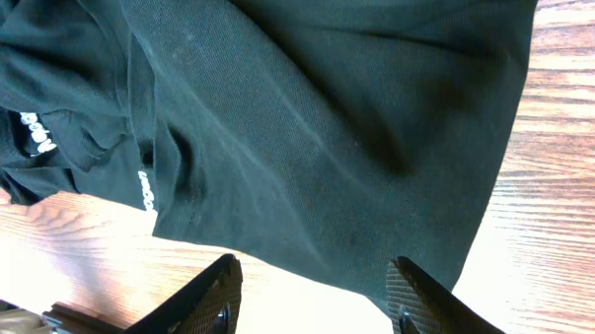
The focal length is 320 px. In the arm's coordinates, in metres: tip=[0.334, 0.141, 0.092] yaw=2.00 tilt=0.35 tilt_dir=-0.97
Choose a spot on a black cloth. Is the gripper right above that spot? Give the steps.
Black cloth: pixel (303, 100)
Spot straight below the gripper: (359, 173)
Offset right in the picture ≈ -0.028 m
Offset up in the picture ≈ 0.029 m
Picture right, in the arm's axes = (cos(yaw), sin(yaw)) = (cos(2.00), sin(2.00)) = (-0.416, 0.909)
Picture up, in the arm's axes = (-sin(yaw), cos(yaw)) = (-0.909, -0.416)
Move = offset right × picture right + offset up × picture up = -0.028 × (-0.416, 0.909) + 0.029 × (-0.909, -0.416) = (-0.015, -0.038) m
Target = tip + move = (0.334, 0.141) + (-0.015, -0.038) = (0.319, 0.103) m
Length of the move = √((-0.015)² + (-0.038)²) = 0.041 m
Lined up (within 0.02 m)? 0.041 ≥ 0.02, so no
